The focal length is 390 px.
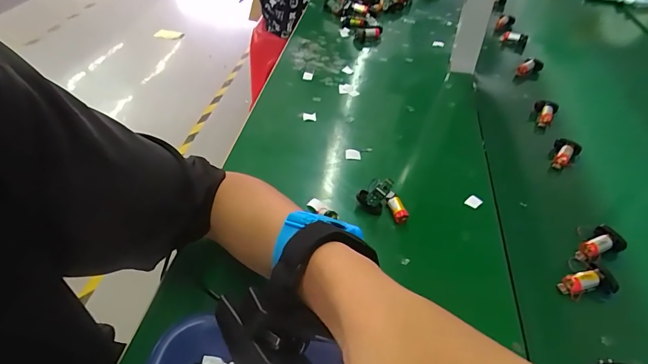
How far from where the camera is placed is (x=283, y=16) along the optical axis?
4.172 ft

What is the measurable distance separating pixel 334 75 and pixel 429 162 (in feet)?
0.776

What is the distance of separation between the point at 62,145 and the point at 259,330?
0.154 meters

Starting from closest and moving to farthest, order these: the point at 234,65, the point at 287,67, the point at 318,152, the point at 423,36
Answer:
the point at 318,152
the point at 287,67
the point at 423,36
the point at 234,65

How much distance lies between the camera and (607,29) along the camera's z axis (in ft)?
3.451

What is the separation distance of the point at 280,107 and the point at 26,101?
0.396 meters

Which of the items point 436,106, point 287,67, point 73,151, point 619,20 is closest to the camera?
point 73,151

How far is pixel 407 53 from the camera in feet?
2.442

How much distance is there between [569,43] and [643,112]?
0.688 metres

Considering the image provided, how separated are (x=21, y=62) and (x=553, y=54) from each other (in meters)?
1.466

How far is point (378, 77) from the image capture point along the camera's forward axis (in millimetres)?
656

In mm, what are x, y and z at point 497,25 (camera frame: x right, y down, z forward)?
(386, -346, 856)

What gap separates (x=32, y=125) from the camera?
0.680 feet

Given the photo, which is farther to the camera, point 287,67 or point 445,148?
point 287,67

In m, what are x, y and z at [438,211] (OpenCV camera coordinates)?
(0.140, 0.036, 0.472)

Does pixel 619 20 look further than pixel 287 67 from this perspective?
Yes

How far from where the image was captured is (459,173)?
50.9 cm

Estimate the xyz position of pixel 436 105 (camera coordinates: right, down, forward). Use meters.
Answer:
(0.181, -0.123, 0.621)

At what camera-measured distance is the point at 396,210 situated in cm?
44.2

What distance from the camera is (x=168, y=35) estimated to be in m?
2.570

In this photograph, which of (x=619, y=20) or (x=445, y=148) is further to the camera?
(x=619, y=20)

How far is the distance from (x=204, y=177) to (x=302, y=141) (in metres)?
0.230

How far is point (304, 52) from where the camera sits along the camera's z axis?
2.344 feet
